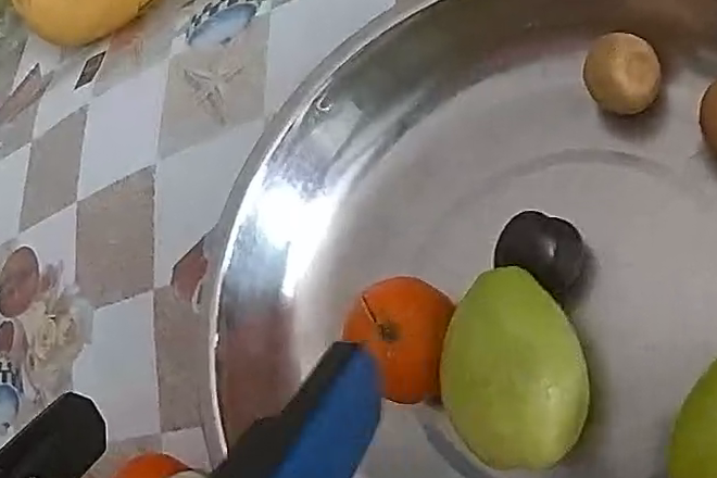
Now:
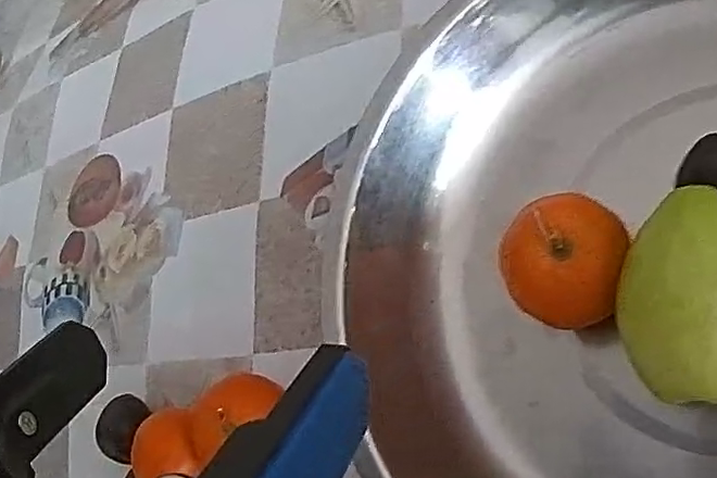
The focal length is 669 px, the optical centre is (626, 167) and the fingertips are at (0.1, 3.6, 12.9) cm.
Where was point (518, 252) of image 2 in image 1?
[356, 337]
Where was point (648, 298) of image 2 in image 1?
[461, 377]
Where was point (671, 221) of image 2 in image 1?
[476, 304]
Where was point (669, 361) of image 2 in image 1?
[488, 434]
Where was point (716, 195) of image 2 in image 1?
[521, 273]
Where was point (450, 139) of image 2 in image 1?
[301, 227]
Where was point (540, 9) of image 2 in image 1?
[376, 93]
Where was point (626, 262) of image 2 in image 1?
[444, 344]
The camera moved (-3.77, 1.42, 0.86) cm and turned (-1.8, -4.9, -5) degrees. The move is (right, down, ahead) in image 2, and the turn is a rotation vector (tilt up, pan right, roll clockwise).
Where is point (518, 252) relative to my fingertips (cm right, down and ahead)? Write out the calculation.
Match in image 1: (356, 337)
Lens distortion: too large to triangulate
Depth ≈ 17.5 cm
Right of the camera = (x − centre x) × depth ÷ focal length = (518 − 626) × 17.5 ÷ 669 = -2.8 cm
Down from the camera = (y − centre y) × depth ÷ focal length = (252 − 167) × 17.5 ÷ 669 = 2.2 cm
Offset = (right, down, depth) − fingertips = (-2.8, 2.2, 17.5) − (0.1, 3.6, 12.9) = (-2.9, -1.4, 4.6) cm
Is that point where the fingertips would close? no
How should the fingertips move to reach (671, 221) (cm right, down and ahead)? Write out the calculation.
Match in image 1: (476, 304)
Lens distortion: small
With the camera's turn undone = (476, 304) rotated by (1.8, 4.9, 5) degrees = (526, 269)
Parallax in x = 526 − 671 = -145 px
Pixels from centre = 526 − 626 = -100 px
Depth = (focal length × move right − pixels from centre × move ahead) ÷ parallax = (669 × (-3.77) − (-100) × 0.86) ÷ (-145) = (-2522.13 − (-86)) ÷ (-145) = -2436.13 ÷ (-145) = 16.8 cm
Right of the camera = (x − centre x) × depth ÷ focal length = (671 − 626) × 16.8 ÷ 669 = 1.1 cm
Down from the camera = (y − centre y) × depth ÷ focal length = (221 − 167) × 16.8 ÷ 669 = 1.4 cm
Offset = (right, down, depth) − fingertips = (1.1, 1.4, 16.8) − (0.1, 3.6, 12.9) = (1.0, -2.2, 3.9) cm
Is that point where the fingertips would close? no
